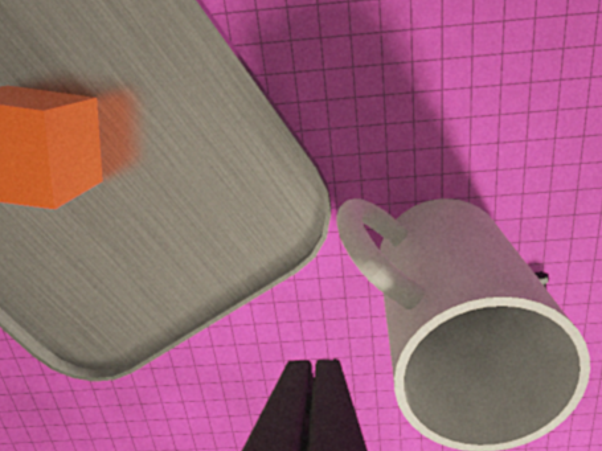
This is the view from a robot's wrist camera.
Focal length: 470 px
Looking through the camera, pixel x=62, y=183 is about 0.209 m away.
The depth of the block at x=21, y=144 is 0.196 m.
The distance separating the tray at x=167, y=143 and the mug at x=471, y=353 is roughly 0.176 m.
Out of pixel x=274, y=163 and pixel x=511, y=450, closest to the camera is pixel x=274, y=163.
The depth of the tray at x=167, y=143 is 0.232 m.
The Euclidean distance from the block at x=21, y=144 to pixel x=62, y=183 measures 0.021 m.
Of the mug at x=471, y=353 and pixel x=107, y=433, the lower depth value goes to the mug at x=471, y=353.
Pixel x=175, y=191 is at a depth of 0.241 m.
